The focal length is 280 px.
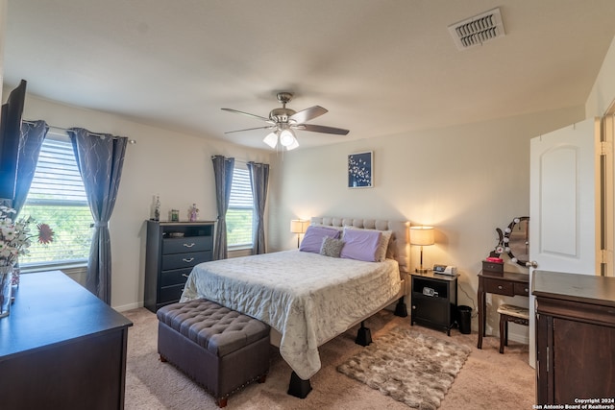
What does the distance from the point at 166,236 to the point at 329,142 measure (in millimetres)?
2936

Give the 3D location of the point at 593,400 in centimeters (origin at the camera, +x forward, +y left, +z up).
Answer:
(97, -99, -68)

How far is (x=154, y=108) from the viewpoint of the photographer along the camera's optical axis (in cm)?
329

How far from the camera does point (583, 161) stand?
7.28ft

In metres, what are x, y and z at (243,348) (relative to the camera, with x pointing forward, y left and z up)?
(2.13, 0.48, -1.08)

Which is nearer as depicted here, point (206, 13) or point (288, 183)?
point (206, 13)

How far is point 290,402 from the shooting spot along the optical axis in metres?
2.06

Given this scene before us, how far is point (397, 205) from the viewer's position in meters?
4.16

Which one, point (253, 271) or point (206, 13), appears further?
point (253, 271)

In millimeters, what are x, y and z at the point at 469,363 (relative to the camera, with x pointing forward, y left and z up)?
(2648, -1522, -1490)

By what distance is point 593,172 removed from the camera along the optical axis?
214cm

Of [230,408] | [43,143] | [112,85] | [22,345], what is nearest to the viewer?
[22,345]

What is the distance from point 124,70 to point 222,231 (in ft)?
9.36

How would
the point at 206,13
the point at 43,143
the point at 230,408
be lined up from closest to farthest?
1. the point at 206,13
2. the point at 230,408
3. the point at 43,143

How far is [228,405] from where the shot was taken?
204 cm

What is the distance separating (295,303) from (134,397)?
1.37m

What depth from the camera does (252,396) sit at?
7.02 ft

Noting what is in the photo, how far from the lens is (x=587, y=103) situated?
280 cm

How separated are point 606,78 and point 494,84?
27.8 inches

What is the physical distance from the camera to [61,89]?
112 inches

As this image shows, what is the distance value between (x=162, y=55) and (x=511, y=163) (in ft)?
12.2

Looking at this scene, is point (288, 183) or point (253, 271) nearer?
point (253, 271)

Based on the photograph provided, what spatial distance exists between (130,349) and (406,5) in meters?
3.63
